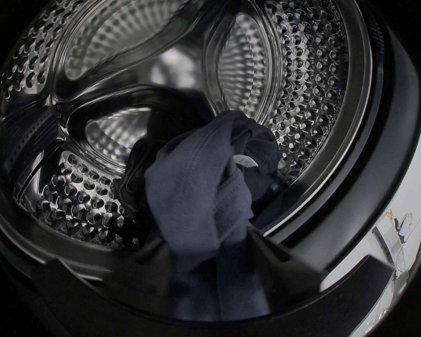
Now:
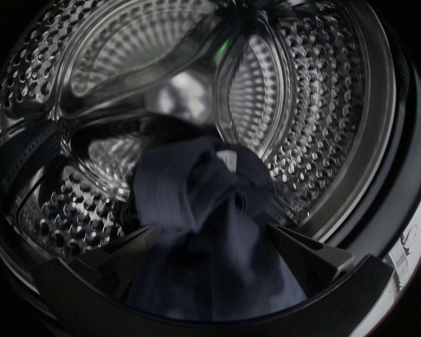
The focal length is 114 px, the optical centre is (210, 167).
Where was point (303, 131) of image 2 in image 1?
[292, 103]
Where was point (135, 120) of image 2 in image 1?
[128, 95]
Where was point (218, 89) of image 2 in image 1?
[207, 65]
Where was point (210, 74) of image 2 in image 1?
[198, 49]
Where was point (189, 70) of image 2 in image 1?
[178, 45]
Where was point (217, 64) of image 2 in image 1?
[205, 39]
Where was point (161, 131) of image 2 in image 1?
[154, 105]
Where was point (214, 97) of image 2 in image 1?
[203, 71]
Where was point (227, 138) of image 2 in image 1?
[218, 109]
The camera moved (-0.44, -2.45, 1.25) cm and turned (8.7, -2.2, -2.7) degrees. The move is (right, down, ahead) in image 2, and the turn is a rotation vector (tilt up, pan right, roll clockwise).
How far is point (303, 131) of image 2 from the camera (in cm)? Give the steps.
Same point in image 1: (292, 103)
Lens distortion: too large to triangulate
Estimated depth ~ 19.8 cm
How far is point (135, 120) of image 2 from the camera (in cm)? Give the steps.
Same point in image 1: (128, 95)
Lens distortion: too large to triangulate
Estimated depth ~ 14.5 cm
